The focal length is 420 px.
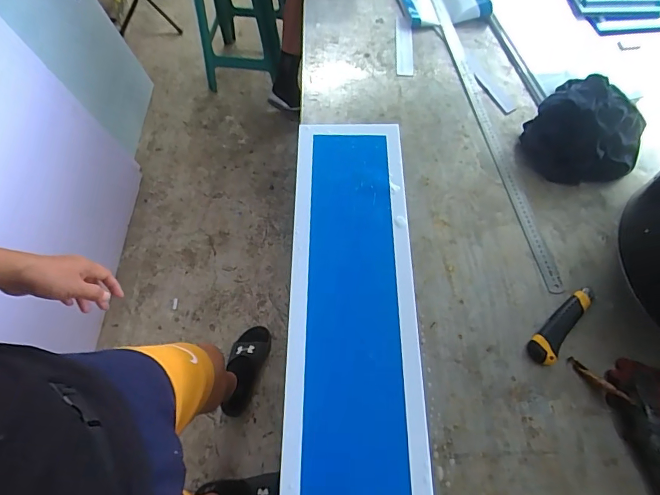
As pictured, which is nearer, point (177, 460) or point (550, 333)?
point (177, 460)

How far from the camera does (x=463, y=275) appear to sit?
68.8 centimetres

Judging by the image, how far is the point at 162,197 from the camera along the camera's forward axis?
1630 millimetres

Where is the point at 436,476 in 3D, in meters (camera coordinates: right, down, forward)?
(0.141, 0.305, 0.553)

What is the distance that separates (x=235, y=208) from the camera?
5.246 ft

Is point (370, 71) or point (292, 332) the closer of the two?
point (292, 332)

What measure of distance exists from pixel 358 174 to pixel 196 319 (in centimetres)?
90.1

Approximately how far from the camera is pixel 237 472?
120.1cm

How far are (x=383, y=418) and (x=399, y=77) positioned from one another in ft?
2.287

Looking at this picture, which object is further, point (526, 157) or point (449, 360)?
point (526, 157)

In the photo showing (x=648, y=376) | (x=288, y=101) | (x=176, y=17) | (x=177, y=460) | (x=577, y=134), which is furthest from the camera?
(x=176, y=17)

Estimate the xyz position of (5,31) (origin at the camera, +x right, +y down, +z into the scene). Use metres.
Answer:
(-0.874, -0.583, 1.121)

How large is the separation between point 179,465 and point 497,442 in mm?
417

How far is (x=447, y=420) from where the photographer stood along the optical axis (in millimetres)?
585

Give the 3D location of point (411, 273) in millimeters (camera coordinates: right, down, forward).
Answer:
(135, 43, 689)

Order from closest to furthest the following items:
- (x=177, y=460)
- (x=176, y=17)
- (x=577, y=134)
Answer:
(x=177, y=460) → (x=577, y=134) → (x=176, y=17)

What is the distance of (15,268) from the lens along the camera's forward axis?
49.6 cm

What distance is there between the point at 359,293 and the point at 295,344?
0.131 metres

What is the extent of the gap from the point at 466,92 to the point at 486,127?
11.0 centimetres

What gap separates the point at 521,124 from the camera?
2.770 ft

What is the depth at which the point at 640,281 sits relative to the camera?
66.2 cm

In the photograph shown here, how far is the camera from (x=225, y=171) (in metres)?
1.691

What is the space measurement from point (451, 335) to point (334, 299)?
19.1 centimetres
